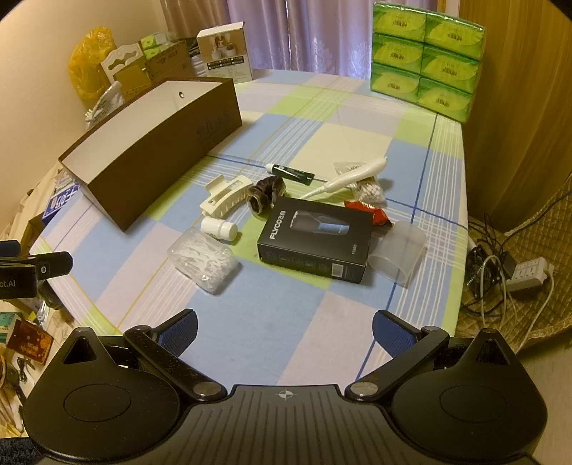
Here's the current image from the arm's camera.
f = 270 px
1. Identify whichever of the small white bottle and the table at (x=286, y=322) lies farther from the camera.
The small white bottle is further away.
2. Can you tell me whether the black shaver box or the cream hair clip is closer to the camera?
That's the black shaver box.
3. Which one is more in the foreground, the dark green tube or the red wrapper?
That's the red wrapper.
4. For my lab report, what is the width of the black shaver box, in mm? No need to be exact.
Probably around 84 millimeters.
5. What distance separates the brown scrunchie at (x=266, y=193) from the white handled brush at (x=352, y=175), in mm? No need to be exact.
roughly 122 millimeters
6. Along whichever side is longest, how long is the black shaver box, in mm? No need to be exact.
Best guess, 120 millimeters.
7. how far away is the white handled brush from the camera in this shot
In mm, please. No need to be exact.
Close to 353 millimeters.
